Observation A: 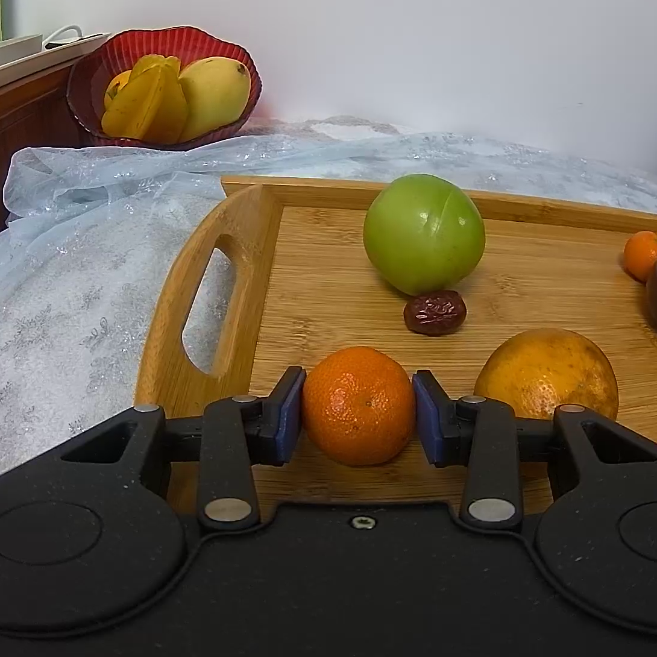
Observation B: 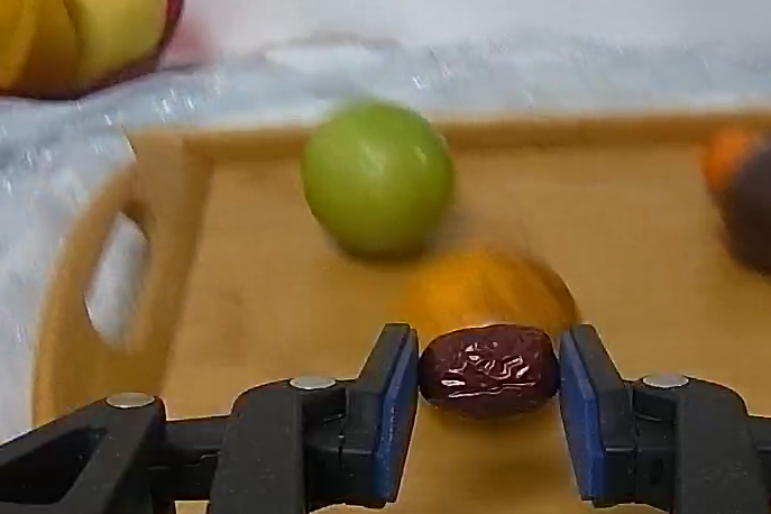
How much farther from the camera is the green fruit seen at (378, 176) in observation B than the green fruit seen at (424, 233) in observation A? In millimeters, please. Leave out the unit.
105
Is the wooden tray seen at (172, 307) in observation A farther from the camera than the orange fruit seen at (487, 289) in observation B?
no
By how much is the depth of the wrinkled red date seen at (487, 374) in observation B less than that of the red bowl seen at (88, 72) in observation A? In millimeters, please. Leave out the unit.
262
